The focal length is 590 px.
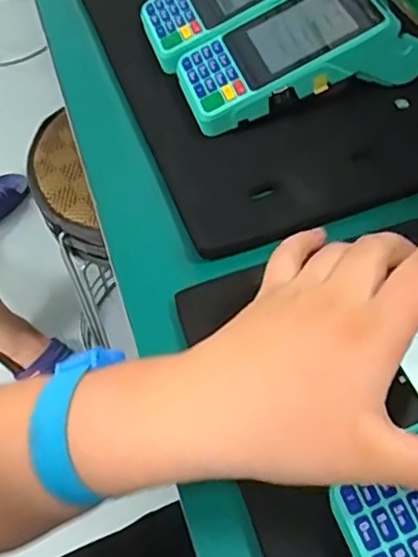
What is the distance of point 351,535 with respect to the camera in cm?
25.3

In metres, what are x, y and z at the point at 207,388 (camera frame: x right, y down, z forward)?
(-0.001, 0.044, 0.238)

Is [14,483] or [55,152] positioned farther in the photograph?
[55,152]

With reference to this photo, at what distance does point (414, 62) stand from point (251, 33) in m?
0.121

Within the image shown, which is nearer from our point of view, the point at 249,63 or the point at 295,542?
the point at 295,542

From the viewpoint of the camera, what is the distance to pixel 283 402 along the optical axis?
0.227m

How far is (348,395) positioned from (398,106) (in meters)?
0.287

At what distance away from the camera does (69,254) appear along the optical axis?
80.9 centimetres

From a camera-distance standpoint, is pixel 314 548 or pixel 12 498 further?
pixel 12 498

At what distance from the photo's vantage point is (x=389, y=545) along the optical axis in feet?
0.808

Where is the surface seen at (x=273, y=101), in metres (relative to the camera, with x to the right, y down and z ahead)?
(0.045, -0.124, 0.412)

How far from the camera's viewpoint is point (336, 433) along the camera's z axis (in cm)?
22.3

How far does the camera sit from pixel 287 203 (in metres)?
0.389

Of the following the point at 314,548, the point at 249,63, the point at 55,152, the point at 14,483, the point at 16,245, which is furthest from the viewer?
the point at 16,245

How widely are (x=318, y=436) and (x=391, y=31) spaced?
0.297m

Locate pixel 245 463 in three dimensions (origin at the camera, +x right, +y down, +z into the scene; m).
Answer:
(0.015, 0.073, 0.229)

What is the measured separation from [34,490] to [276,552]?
12.1cm

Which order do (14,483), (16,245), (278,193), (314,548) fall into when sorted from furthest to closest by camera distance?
(16,245) → (278,193) → (14,483) → (314,548)

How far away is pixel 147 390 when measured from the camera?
244 mm

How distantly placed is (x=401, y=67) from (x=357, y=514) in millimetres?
317

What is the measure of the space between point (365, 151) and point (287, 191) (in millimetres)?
71

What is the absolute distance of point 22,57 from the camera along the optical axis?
182.7 cm

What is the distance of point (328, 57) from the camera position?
15.62 inches
